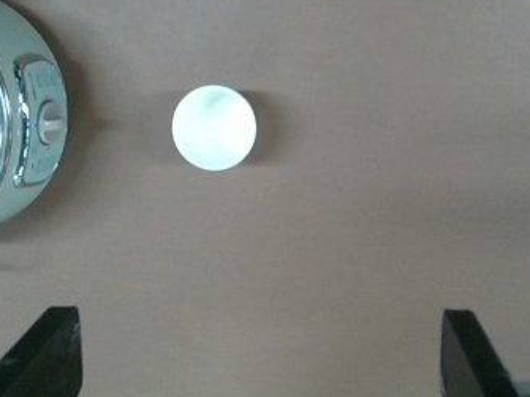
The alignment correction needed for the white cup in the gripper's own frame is 7cm left and 2cm up.
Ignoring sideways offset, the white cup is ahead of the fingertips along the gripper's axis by 40cm.
